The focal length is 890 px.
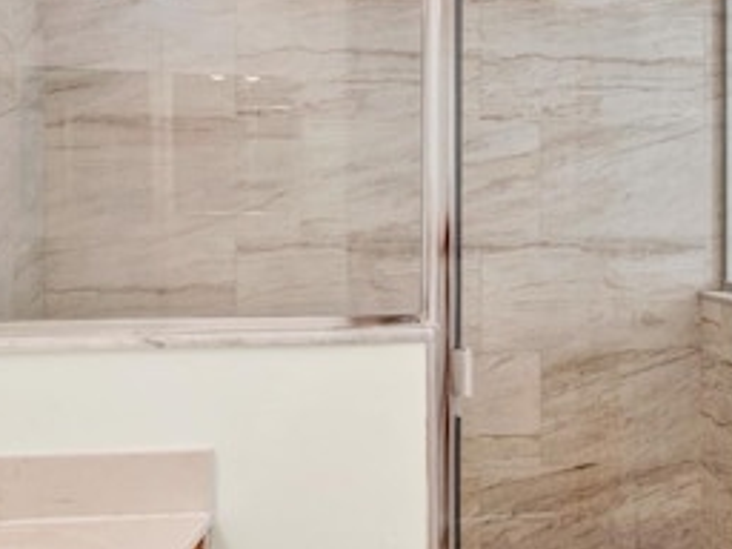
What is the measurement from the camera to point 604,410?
1.78 meters

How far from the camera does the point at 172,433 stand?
168 cm

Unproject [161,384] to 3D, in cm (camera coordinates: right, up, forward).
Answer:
(-34, -18, 168)

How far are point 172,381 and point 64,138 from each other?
48 cm

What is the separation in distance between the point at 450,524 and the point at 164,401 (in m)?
0.56

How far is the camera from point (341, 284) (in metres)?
1.69

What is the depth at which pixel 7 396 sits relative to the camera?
5.56 ft

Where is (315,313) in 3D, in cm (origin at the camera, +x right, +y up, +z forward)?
(-8, -7, 169)

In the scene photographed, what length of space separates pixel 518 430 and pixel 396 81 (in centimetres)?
72

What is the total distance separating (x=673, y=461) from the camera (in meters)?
1.77

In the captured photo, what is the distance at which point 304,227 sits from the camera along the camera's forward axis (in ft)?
5.52

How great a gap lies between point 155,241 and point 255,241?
175 mm

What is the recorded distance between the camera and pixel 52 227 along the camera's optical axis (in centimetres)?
175

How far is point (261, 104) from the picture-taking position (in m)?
1.68

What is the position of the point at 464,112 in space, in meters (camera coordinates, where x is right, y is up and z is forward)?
(0.19, 0.31, 1.67)

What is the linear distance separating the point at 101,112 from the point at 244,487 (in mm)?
714

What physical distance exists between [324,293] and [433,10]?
56 cm

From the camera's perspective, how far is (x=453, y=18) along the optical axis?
1.65m
